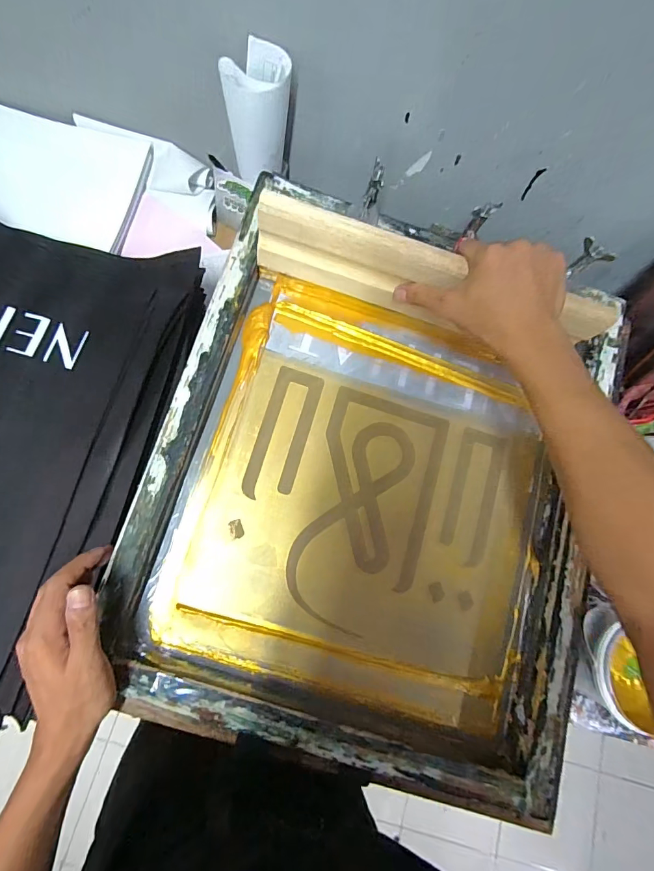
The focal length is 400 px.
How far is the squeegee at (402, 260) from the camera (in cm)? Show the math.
Edge pixels: (256, 212), (616, 324)
Physical size ≈ 38.2 cm
Apparent size = √((616 - 256)² + (324 - 212)²) = 377 px
Depth = focal length × physical size / apparent size = 400 × 38.2 / 377 = 40.5 cm
